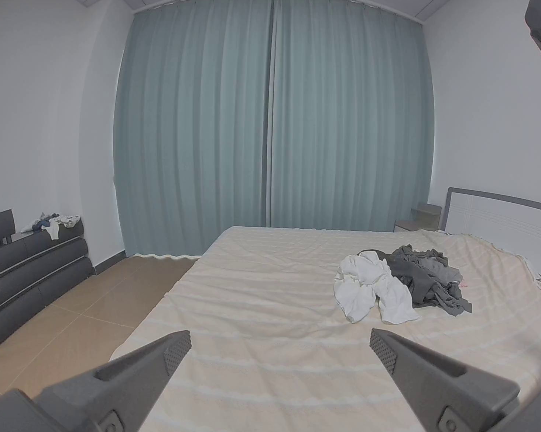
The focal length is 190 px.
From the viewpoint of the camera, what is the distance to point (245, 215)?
176.6cm

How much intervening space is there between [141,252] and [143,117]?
1.395 meters

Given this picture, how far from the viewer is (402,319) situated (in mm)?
424

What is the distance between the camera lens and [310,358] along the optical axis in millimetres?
333

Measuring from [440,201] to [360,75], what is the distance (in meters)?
1.461

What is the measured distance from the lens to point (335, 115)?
158.0cm

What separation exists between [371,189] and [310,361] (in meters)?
1.725

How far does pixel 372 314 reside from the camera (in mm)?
462

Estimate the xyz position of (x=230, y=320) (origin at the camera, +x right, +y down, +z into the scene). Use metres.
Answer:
(-0.110, 0.276, 0.457)

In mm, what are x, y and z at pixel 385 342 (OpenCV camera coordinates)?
(57, 62, 72)

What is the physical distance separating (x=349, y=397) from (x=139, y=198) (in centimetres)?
216.6

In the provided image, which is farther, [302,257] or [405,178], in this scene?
[405,178]

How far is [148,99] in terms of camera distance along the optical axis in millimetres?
1554

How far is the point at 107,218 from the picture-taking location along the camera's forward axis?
1.586 m

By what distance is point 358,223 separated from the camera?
1757mm

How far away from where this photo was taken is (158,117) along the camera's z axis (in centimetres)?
159.7

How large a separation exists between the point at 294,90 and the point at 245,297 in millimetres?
1710

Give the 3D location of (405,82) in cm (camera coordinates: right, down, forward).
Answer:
(133.2, -140.4, 147.4)

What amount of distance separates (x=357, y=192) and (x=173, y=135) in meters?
1.805

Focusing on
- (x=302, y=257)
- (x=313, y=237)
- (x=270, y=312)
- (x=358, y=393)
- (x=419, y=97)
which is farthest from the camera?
(x=419, y=97)

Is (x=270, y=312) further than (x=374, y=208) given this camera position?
No

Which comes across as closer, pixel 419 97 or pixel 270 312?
pixel 270 312

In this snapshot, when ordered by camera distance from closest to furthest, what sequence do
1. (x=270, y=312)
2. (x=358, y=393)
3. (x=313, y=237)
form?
(x=358, y=393) < (x=270, y=312) < (x=313, y=237)
